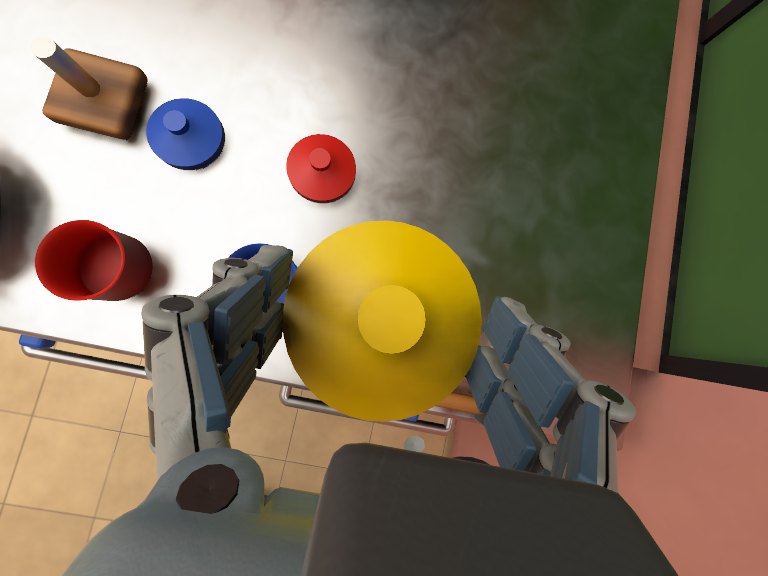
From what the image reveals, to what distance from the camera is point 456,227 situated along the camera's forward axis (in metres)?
0.485

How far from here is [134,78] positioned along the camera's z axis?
1.414 feet

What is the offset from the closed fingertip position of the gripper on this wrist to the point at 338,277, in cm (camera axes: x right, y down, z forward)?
(-2.2, -2.3, 0.0)

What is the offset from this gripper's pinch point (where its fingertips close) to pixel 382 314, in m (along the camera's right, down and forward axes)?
(-0.001, -0.008, -0.016)

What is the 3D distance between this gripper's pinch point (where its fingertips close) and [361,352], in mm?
16

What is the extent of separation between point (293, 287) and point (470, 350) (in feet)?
0.300

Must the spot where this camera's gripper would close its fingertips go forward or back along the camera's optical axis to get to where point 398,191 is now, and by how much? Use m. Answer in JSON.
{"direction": "forward", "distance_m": 0.332}

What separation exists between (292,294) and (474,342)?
3.62 inches

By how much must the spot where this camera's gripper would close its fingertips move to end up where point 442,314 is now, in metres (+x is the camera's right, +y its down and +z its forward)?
(0.027, -0.006, 0.002)

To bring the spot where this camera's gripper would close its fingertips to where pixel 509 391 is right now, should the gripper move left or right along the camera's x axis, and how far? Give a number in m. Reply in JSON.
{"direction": "right", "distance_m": 0.051}

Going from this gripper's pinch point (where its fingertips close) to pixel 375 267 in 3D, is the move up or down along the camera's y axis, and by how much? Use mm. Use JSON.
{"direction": "up", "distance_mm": 28}

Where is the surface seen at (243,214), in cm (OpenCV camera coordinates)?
(-19.7, -10.3, 45.3)

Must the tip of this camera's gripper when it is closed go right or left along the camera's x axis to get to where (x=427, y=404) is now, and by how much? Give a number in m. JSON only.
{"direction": "right", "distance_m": 0.020}

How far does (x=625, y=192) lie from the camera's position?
20.50 inches

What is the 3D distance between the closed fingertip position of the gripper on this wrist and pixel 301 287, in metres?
0.044

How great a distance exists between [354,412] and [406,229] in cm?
9.2

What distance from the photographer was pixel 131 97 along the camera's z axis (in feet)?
1.412

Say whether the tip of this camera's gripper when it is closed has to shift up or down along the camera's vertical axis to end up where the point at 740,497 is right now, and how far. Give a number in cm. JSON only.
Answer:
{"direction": "down", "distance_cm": 23.8}

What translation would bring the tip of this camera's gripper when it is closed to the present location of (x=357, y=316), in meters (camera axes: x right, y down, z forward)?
(-0.012, -0.006, -0.009)

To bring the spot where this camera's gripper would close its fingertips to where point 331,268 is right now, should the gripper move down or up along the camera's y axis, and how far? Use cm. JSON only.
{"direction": "up", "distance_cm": 2.8}
